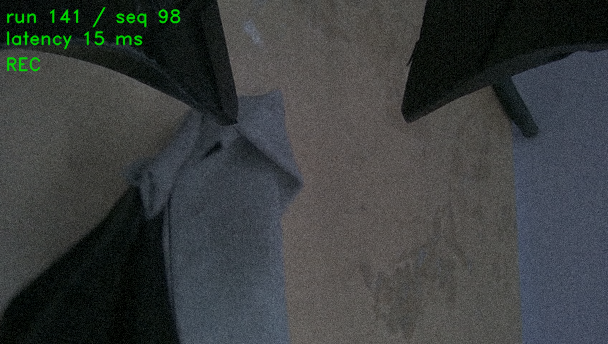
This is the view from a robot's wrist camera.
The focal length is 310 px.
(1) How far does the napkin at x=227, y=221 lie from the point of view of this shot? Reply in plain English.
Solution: 22.2 centimetres or so.
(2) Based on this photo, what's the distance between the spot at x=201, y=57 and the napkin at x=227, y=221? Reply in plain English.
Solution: It's about 13.8 centimetres.
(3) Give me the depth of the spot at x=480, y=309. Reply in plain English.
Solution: Its depth is about 41.2 centimetres.
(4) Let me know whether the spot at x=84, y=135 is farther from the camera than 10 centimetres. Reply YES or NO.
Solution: YES
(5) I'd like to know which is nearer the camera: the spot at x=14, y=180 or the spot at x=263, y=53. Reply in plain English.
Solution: It looks like the spot at x=14, y=180 is nearer.
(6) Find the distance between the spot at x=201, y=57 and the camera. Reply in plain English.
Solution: Roughly 10.8 centimetres.
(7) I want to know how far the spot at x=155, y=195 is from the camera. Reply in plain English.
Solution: 14.7 centimetres or so.
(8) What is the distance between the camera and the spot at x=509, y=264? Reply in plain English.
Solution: Depth: 46.3 centimetres.
